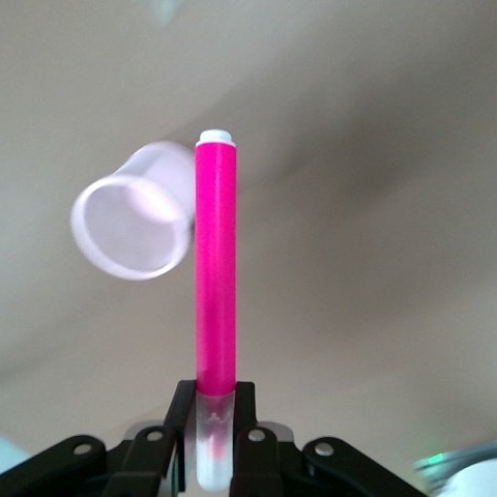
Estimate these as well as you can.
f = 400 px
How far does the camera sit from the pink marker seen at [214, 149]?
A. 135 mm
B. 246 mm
A.
